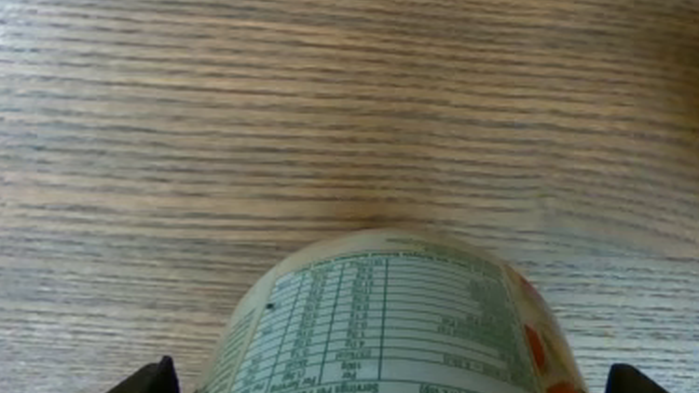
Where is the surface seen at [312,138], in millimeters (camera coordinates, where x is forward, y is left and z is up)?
(142, 8, 14)

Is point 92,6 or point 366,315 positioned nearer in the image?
point 366,315

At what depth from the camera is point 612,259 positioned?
152mm

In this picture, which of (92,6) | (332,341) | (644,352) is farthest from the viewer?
(644,352)

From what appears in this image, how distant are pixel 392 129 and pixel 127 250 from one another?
0.228 feet

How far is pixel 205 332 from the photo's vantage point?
0.155 meters

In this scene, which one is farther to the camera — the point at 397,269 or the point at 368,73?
the point at 368,73

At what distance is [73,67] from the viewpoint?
0.447ft

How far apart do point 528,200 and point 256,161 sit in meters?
0.067

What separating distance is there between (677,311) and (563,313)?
0.032 m

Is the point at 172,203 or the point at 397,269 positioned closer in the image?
the point at 397,269

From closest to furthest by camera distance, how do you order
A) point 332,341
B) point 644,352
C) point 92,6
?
point 332,341, point 92,6, point 644,352

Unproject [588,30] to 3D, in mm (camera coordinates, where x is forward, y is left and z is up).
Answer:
(136, -56, 39)

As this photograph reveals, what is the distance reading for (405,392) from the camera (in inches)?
2.66

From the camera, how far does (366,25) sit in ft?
0.442

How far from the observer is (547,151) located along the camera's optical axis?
5.65 inches

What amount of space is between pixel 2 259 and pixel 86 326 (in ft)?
0.082

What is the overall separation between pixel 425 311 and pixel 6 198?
111mm

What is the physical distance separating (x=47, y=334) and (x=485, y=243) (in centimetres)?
11.0

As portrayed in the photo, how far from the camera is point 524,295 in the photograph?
9.5 centimetres

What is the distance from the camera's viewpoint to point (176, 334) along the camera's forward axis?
155mm

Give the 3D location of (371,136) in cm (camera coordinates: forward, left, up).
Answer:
(14.2, -0.6, 1.4)

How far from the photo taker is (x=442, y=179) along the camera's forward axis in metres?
0.145
